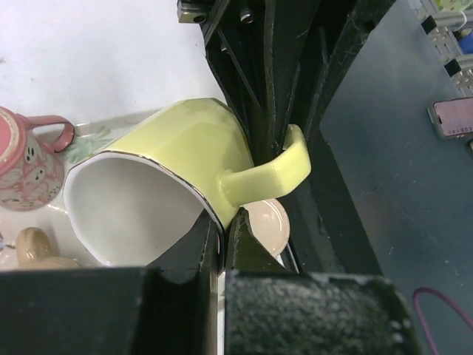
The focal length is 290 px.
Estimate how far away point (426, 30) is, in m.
0.684
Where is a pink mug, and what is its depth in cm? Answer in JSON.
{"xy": [32, 173], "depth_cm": 31.3}
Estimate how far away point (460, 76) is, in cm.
65.5
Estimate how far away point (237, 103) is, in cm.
15.7
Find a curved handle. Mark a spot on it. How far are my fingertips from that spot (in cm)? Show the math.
Where the fingertips would meet: pixel (225, 214), depth ≈ 14.9 cm
Curved handle: pixel (270, 180), depth ≈ 12.0 cm
Forward = object depth - fingertip depth = 12.0 - 14.9 = -2.9 cm
Right of the fingertips ≈ 1.9 cm
Down from the fingertips ≈ -1.7 cm
Straight-line distance = sqrt(forward^2 + right^2 + down^2) = sqrt((-2.9)^2 + 1.9^2 + (-1.7)^2) = 3.9 cm
